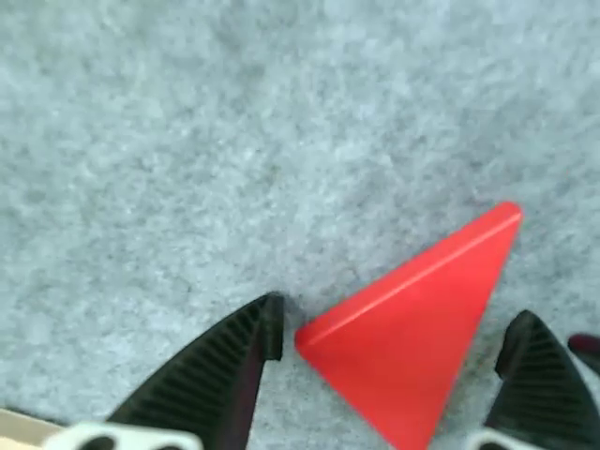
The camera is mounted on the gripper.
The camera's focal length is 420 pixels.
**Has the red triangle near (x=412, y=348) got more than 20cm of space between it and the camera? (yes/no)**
No

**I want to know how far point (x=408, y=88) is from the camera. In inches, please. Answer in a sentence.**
Measured from the camera, point (x=408, y=88) is 3.7in away.

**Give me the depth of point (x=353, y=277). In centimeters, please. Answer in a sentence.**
Point (x=353, y=277) lies at roughly 11.6cm from the camera.

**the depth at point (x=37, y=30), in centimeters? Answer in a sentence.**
Point (x=37, y=30) has a depth from the camera of 8.6cm.

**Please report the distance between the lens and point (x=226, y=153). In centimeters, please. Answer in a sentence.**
The depth of point (x=226, y=153) is 10.0cm.

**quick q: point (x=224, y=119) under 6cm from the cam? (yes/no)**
No

